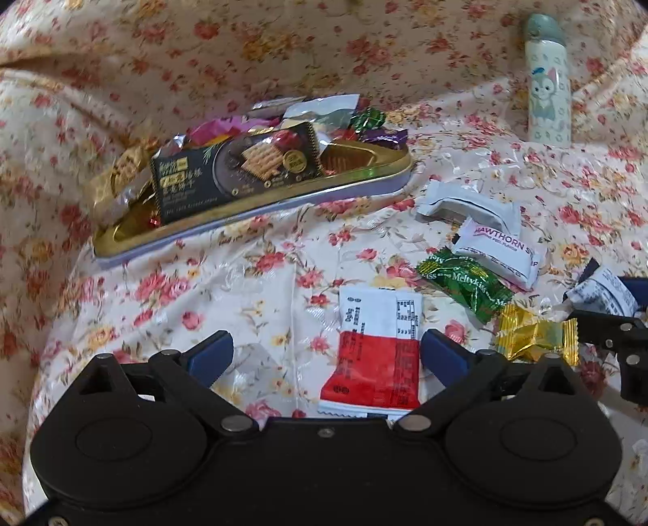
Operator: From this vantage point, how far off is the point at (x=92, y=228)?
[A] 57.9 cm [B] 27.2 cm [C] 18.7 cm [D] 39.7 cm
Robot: [B]
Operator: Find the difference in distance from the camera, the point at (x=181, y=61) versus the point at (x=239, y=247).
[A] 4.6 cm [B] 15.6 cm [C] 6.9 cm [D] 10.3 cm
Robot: [A]
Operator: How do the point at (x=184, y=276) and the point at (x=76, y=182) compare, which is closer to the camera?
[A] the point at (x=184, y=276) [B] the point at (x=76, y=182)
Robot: [A]
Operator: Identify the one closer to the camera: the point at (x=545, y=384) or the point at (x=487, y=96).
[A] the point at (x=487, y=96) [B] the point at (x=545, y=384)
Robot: [B]
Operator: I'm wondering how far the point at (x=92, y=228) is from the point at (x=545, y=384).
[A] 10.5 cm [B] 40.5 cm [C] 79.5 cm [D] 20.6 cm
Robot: [B]
